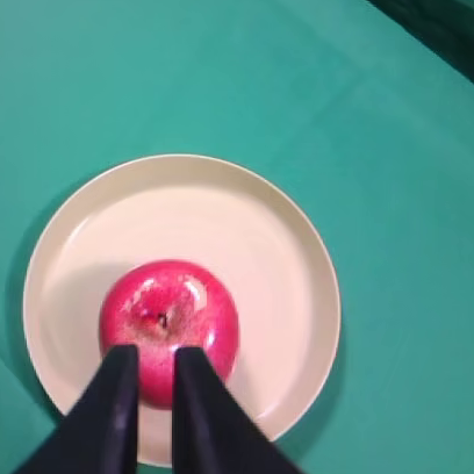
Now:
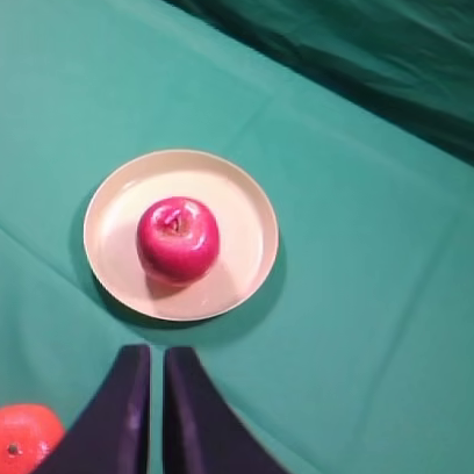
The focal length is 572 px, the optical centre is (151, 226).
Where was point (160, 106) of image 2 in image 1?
[181, 64]
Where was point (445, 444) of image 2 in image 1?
out of view
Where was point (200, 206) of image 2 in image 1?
[212, 290]
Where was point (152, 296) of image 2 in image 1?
hidden
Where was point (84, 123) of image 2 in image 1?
[57, 80]
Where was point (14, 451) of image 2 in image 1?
out of view
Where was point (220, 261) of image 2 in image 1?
[235, 355]
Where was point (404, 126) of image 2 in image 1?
out of view
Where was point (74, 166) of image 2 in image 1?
[33, 154]
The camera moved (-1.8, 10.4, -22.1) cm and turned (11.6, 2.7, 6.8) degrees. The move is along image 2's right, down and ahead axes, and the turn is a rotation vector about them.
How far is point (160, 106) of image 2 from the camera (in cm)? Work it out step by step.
In image 1: (181, 64)
Lens distortion: small
Corrected for the turn = (181, 64) rotated by (-11.6, -2.7, -6.8) degrees = (141, 183)
Shift in y = 183 - 106 = 77 px
Pixels from centre = 183 - 226 = -43 px
Depth = (focal length * move down - pixels from centre * move ahead) / shift = (572 * 10.4 - (-43) * (-22.1)) / 77 = (5948.8 - 950.3) / 77 = 4998.5 / 77 = 64.9 cm
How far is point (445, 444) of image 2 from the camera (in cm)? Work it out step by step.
In image 1: out of view, so can't triangulate
Depth ~ 46.5 cm
